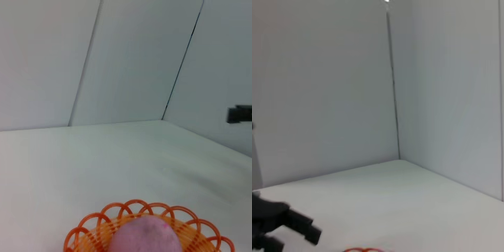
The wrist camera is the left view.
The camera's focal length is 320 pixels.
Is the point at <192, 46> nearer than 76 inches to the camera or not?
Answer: Yes
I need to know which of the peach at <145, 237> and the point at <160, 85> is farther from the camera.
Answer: The point at <160, 85>
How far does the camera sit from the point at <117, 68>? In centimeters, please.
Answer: 65 centimeters
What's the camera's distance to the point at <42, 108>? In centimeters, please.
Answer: 54 centimeters
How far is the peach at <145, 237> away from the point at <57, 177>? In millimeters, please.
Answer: 190 millimeters
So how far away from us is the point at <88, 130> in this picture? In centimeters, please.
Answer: 63 centimeters
